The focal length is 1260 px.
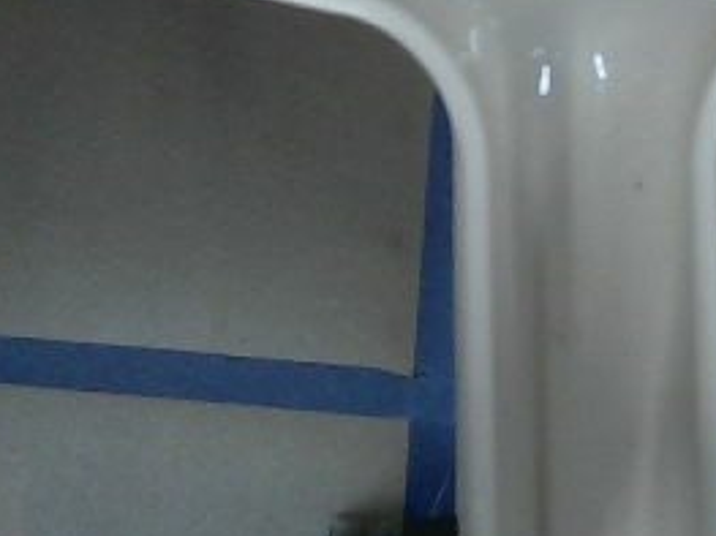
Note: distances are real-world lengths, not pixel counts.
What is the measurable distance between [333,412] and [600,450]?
11.9cm

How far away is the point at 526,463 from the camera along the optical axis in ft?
0.462

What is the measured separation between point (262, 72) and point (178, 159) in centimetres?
2.4

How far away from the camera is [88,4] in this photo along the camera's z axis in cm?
23.8

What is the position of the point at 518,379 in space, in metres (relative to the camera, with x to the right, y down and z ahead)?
(0.018, 0.012, 0.141)

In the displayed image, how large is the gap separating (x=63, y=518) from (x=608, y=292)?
0.532 feet

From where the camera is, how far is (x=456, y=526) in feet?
0.484

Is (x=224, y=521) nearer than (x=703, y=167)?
No

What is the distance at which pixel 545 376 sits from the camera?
140 millimetres

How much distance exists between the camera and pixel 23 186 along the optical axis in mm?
249

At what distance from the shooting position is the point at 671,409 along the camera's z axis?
137mm

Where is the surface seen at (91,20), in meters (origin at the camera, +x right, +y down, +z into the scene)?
(-0.049, -0.046, 0.239)

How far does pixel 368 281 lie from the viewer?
245 mm

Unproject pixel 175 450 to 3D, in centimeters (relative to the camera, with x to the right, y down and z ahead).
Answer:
(-3.6, 3.6, 26.0)

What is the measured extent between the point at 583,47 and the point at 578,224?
20 millimetres

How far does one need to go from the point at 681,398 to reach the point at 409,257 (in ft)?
0.362

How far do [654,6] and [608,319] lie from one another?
0.118 feet

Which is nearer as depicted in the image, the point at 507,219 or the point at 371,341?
the point at 507,219

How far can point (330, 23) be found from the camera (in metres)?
0.233

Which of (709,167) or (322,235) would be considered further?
(322,235)

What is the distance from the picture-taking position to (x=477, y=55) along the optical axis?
141mm
